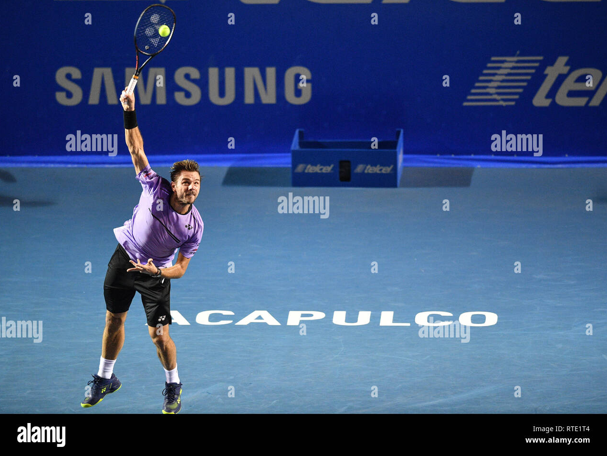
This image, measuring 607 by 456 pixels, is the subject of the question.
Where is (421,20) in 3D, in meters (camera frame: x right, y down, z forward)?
(1.95, -3.42, 29.50)

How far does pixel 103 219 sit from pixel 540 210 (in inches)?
225

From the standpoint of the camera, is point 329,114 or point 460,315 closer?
point 460,315

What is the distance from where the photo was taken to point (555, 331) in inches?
564

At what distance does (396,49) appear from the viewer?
2969 cm

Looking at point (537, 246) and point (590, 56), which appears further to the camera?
point (590, 56)

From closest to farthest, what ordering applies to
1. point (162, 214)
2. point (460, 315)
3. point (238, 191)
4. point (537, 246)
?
point (162, 214), point (460, 315), point (537, 246), point (238, 191)

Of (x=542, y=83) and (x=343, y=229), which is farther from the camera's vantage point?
(x=542, y=83)

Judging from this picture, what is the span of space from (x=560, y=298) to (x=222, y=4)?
14634 mm

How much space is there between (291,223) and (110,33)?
891cm

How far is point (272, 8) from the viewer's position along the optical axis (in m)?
29.6

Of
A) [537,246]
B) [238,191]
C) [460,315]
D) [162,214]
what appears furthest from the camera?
[238,191]

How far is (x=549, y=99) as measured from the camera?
29.5 m

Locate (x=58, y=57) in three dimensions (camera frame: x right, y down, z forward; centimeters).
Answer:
(-411, -286, 2989)

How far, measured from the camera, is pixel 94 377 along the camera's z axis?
1152 centimetres

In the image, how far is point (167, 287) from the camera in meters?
11.0

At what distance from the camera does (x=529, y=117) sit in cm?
2967

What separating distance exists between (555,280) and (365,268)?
2023 millimetres

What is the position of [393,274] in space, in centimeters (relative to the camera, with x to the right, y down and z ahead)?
(90, 46, 1777)

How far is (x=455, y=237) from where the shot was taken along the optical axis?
20641 mm

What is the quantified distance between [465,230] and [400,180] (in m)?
6.17

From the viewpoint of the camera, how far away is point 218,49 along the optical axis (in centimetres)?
2983

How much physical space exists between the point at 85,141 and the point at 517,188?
842cm
